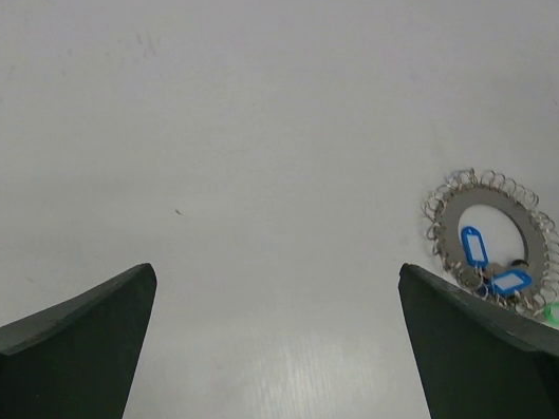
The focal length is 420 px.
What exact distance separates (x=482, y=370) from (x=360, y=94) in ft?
1.414

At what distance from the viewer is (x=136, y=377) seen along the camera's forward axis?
12.39 inches

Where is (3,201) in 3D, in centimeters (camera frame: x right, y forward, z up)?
(-23.1, 34.5, 0.7)

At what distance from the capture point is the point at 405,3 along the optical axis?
22.37 inches

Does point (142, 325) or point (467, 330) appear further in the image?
point (142, 325)

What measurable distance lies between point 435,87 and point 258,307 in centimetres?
35.6

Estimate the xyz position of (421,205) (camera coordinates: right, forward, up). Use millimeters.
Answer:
(150, 438, 4)

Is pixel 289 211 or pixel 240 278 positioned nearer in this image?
pixel 240 278

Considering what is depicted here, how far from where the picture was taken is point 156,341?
328mm

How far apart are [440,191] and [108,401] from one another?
1.361 ft

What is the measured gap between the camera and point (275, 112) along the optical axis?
0.443m

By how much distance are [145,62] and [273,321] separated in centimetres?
29.1

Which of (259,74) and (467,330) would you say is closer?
(467,330)

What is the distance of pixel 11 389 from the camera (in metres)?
0.069

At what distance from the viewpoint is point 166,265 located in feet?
1.160

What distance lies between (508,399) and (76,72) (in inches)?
17.53

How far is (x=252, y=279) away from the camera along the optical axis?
36.6 cm

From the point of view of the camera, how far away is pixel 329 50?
499 millimetres

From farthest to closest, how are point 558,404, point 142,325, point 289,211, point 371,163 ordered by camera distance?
point 371,163, point 289,211, point 142,325, point 558,404

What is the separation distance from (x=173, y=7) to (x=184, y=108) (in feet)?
0.447

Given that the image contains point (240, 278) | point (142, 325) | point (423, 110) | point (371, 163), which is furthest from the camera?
point (423, 110)

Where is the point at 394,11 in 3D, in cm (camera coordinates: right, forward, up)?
(15.3, 55.7, 26.4)

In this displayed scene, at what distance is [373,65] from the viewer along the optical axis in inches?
19.91
